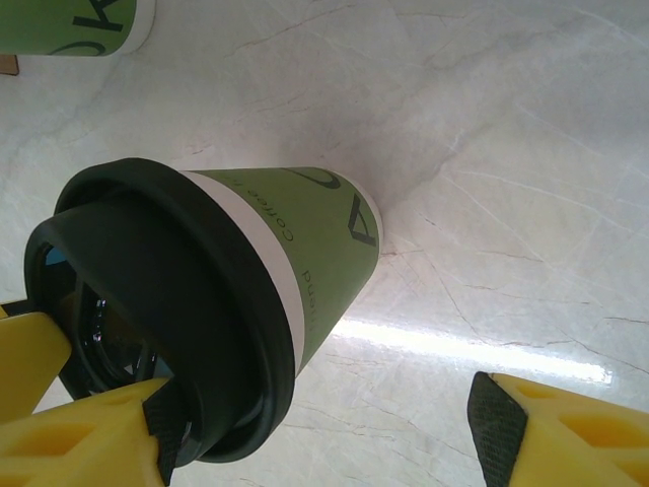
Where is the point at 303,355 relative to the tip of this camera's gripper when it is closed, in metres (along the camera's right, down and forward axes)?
(-0.006, -0.006, 0.012)

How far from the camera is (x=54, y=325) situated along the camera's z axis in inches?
4.43

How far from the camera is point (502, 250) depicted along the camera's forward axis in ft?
0.548

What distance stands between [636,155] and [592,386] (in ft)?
0.310

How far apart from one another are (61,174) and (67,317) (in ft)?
0.753

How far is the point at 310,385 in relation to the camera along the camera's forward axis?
0.781ft

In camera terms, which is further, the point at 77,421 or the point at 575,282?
the point at 575,282

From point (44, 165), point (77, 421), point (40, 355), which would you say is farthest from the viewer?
point (44, 165)

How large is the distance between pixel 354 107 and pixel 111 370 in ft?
0.460

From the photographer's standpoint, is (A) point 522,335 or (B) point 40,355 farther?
(A) point 522,335

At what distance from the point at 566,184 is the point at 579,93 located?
0.032m

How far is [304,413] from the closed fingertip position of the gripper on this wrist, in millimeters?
169

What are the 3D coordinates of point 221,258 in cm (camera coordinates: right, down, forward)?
(-2.1, 0.3, 8.5)

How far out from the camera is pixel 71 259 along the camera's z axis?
0.269 feet

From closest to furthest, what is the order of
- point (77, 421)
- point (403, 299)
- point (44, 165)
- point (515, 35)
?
1. point (77, 421)
2. point (515, 35)
3. point (403, 299)
4. point (44, 165)

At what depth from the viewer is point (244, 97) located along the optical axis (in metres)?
0.204

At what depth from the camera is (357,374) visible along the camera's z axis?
22.0 cm

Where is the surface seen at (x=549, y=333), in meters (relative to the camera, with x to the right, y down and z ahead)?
(0.097, 0.037, 0.168)

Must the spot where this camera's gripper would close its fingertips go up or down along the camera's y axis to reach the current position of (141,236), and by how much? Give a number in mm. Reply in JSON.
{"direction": "up", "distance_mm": 37}

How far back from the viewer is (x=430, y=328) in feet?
0.630

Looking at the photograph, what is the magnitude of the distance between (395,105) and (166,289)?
0.426 feet

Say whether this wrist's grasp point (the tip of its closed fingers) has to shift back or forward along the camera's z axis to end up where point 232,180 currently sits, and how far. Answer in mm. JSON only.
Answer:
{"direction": "forward", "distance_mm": 19}

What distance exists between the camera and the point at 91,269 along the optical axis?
3.13 inches

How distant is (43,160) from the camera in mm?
302

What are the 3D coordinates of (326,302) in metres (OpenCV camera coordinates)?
(0.002, 0.017, 0.115)

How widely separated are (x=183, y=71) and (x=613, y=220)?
215 millimetres
